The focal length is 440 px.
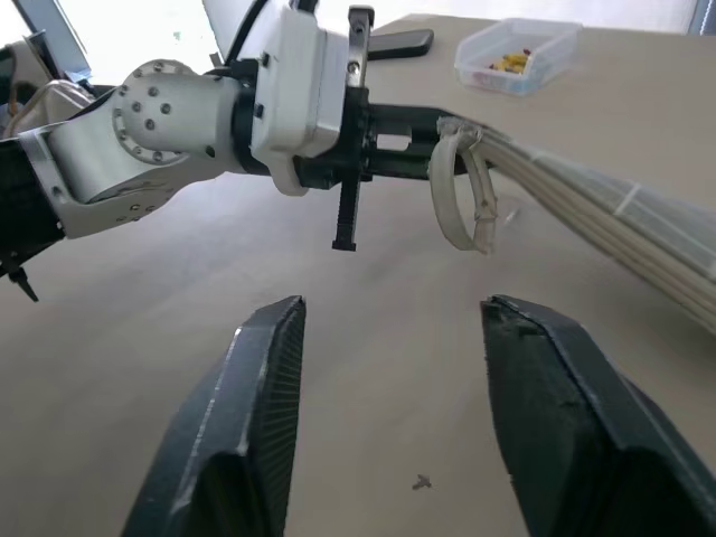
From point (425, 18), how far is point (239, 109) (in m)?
0.65

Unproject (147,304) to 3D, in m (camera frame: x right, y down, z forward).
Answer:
(-0.153, 0.027, 0.328)

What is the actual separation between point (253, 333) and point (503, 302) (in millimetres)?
51

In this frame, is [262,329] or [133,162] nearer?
[262,329]

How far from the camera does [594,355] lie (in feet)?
0.23

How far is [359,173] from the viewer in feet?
0.77

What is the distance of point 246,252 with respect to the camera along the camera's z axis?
1.153 ft

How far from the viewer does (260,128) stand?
200mm

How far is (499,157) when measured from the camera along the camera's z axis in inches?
8.73

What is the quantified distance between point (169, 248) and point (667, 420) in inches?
14.84

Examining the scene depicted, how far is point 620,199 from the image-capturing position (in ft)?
0.68

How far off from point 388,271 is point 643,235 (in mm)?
145

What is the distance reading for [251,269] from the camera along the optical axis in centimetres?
33.4

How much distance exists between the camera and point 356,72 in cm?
22.0

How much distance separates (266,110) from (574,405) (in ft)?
0.55

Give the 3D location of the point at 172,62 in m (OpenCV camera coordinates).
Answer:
(-0.098, -0.113, 0.239)

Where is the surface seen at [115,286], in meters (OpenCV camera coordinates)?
(-0.190, 0.015, 0.353)

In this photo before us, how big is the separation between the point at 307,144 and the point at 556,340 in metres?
0.16

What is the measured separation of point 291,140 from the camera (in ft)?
0.63

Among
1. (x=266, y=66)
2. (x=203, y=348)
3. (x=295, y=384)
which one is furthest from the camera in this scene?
(x=203, y=348)

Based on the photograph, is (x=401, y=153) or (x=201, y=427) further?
(x=401, y=153)

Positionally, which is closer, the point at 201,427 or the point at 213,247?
the point at 201,427

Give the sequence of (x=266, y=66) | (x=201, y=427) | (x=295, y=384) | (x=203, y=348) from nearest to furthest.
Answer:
(x=201, y=427)
(x=295, y=384)
(x=266, y=66)
(x=203, y=348)
